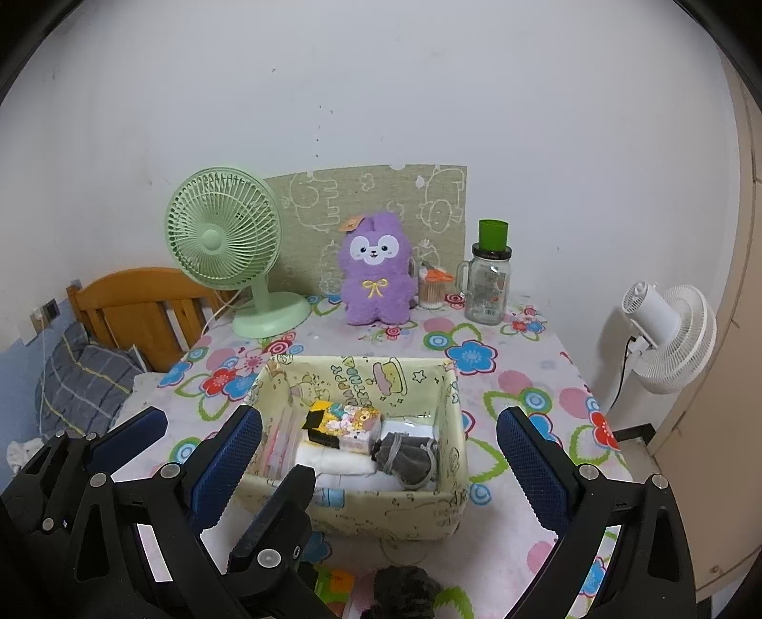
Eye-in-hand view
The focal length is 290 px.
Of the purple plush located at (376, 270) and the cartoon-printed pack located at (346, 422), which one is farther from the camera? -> Looks like the purple plush.
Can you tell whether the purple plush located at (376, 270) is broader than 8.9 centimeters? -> Yes
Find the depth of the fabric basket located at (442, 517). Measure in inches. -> 6.9 inches.
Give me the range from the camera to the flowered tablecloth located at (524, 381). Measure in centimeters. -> Roughly 38.3 centimeters.
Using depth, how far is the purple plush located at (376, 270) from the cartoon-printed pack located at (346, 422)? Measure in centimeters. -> Just about 30.8 centimeters.
